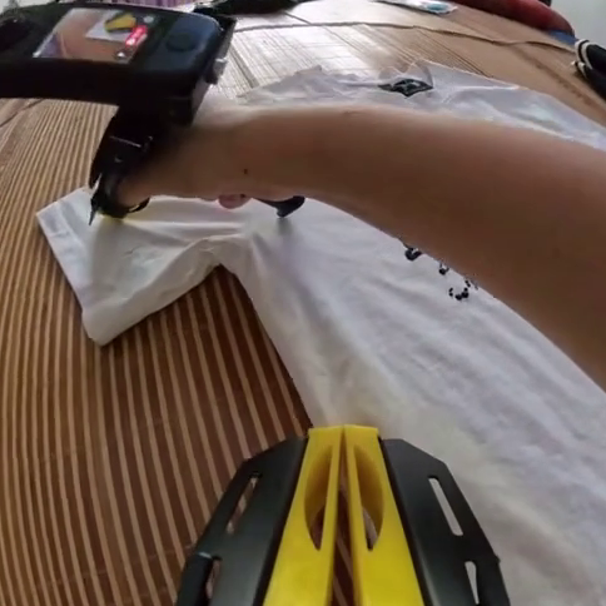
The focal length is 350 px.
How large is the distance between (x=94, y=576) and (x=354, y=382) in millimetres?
260

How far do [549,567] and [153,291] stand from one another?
0.414m

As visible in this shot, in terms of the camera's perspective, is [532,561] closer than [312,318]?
Yes

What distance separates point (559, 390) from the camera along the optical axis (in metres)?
0.262

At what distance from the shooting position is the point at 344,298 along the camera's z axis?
32.0 centimetres

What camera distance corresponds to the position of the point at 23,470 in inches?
9.64

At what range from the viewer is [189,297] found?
338 millimetres

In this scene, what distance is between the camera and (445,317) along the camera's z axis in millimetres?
310

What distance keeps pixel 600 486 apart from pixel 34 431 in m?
0.516

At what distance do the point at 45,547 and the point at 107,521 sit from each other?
0.070m

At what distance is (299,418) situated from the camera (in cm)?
26.2

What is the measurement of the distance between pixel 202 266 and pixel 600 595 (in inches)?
18.10

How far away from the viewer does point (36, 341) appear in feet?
1.070

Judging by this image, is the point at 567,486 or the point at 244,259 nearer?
the point at 567,486

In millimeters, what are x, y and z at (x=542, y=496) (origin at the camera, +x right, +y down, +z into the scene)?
(190, 138, 207)

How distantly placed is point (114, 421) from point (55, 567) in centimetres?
13.5

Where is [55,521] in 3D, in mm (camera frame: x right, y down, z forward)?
(-215, 157, 217)

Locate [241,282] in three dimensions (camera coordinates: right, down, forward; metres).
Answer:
(-0.059, -0.021, 0.347)

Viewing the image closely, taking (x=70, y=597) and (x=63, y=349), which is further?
(x=63, y=349)

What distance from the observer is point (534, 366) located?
27.8 centimetres

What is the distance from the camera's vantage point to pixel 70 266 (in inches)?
14.68
